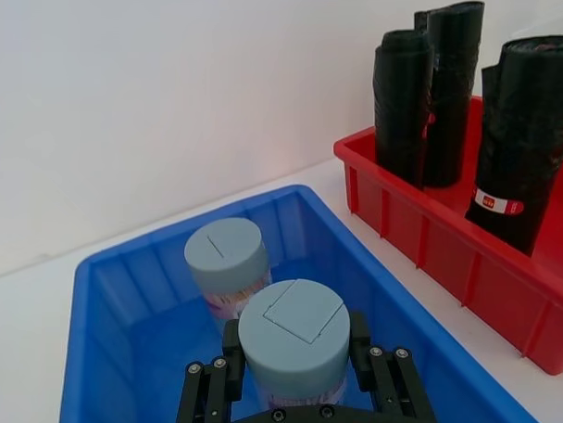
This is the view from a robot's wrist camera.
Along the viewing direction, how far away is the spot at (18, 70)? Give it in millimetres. 281 mm, roughly.
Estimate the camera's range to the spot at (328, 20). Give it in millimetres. Depth: 369 mm.
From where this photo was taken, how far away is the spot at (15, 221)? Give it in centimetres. Somewhere near 33.4 cm.
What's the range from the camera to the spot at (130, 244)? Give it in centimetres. Approximately 24.9 cm.
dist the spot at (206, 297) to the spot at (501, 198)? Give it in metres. Around 0.189 m, point to point.
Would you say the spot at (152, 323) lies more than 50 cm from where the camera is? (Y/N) N
